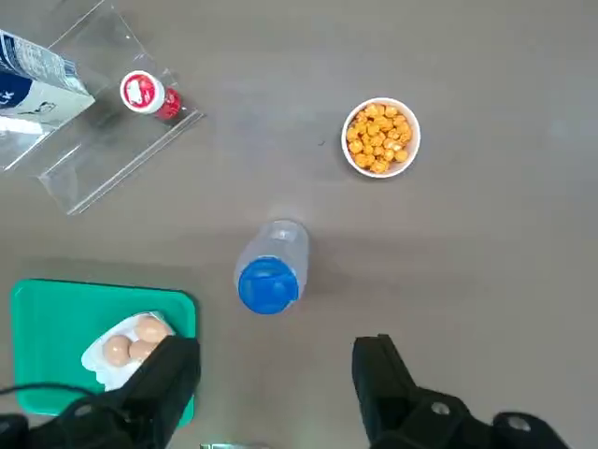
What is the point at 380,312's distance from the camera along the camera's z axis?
0.651 metres

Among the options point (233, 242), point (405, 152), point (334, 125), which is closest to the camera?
point (405, 152)

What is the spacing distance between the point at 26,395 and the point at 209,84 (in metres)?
0.681

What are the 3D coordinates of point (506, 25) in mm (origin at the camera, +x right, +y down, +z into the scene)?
(322, -319, 563)

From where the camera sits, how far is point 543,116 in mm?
584

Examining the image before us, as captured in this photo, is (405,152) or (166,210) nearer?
(405,152)

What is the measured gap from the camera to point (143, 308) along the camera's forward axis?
654 mm

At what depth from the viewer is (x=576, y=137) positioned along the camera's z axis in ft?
1.931

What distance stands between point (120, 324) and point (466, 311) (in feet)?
2.045

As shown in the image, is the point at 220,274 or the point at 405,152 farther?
the point at 220,274

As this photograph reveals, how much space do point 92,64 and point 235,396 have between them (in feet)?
2.095

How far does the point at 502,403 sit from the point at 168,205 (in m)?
0.715

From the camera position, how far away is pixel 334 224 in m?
0.625

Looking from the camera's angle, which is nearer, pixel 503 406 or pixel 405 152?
pixel 405 152

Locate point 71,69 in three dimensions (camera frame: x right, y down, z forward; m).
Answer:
(-0.322, -0.222, 0.501)

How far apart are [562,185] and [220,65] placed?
605 millimetres

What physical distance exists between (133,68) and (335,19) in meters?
0.339

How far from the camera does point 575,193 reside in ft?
1.982

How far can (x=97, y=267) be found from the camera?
65.1 cm

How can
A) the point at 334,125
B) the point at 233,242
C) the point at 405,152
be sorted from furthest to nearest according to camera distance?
the point at 233,242 > the point at 334,125 > the point at 405,152

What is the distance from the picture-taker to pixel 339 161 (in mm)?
607

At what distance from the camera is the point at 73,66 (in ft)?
1.670

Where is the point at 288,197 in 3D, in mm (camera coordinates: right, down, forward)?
(-23, -52, 620)
